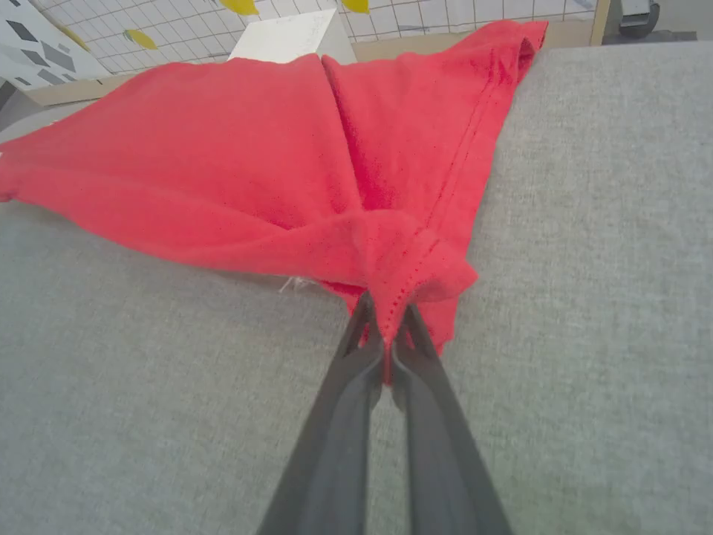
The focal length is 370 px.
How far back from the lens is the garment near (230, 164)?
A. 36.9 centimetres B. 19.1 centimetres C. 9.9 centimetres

B.

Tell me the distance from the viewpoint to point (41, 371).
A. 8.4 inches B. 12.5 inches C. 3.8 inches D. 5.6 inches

A.

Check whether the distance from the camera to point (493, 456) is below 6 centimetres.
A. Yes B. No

B.

